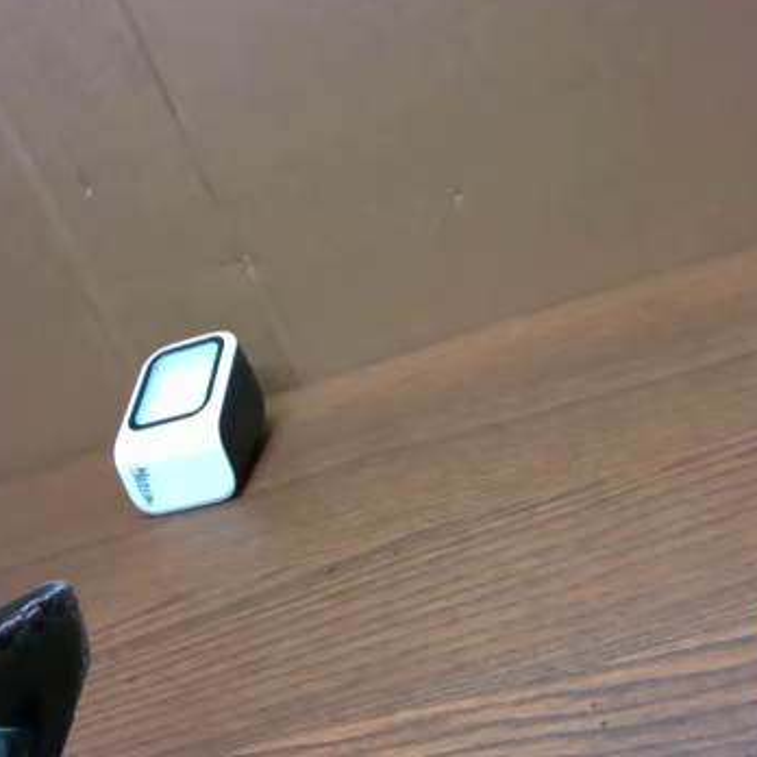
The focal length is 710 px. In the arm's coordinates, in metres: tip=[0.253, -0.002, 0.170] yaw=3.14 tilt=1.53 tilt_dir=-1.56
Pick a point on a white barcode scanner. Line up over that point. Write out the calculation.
White barcode scanner: at (190, 442)
Spot straight below the gripper: below the picture
Gap right in the picture ≈ -0.223 m
Gap up in the picture ≈ 0.350 m
Picture right, in the arm's axes = (cos(yaw), sin(yaw)) = (cos(3.14), sin(3.14)) = (-1.000, 0.002)
Picture up, in the arm's axes = (-sin(yaw), cos(yaw)) = (-0.002, -1.000)
Move = gap right * picture right + gap up * picture up = -0.223 * (-1.000, 0.002) + 0.350 * (-0.002, -1.000) = (0.222, -0.350) m
Target = tip + move = (0.253, -0.002) + (0.222, -0.350) = (0.475, -0.352) m
Length of the move = sqrt(0.222^2 + (-0.350)^2) = 0.414 m
Lined up before moving (within 0.02 m)? 0.414 >= 0.02, so no
